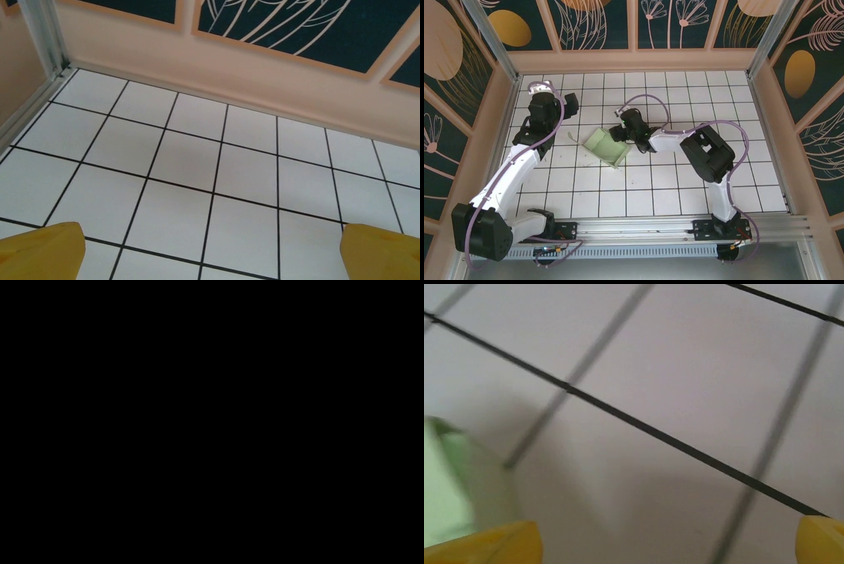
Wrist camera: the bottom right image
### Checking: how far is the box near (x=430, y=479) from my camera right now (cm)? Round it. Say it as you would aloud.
eleven centimetres

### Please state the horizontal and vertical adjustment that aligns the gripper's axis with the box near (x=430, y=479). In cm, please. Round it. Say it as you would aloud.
eight centimetres to the left and zero centimetres up

